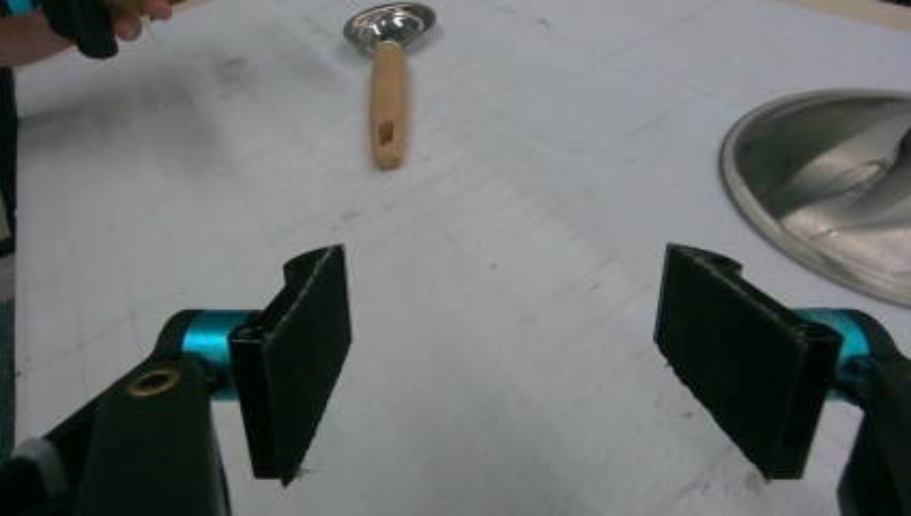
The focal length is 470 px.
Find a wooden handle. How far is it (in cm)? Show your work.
Location: (389, 80)
Opposite edges: (372, 105), (407, 105)
Size in the image = 407 − 372 = 35 px
Physical size ≈ 2.1 cm
Distance = focal length × physical size / size in the image = 470 × 2.1 / 35 = 28.2 cm
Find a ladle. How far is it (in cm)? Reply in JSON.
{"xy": [389, 24], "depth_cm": 37.2}
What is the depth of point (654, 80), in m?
0.29
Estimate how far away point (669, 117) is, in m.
0.26
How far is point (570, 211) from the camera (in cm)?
22.5
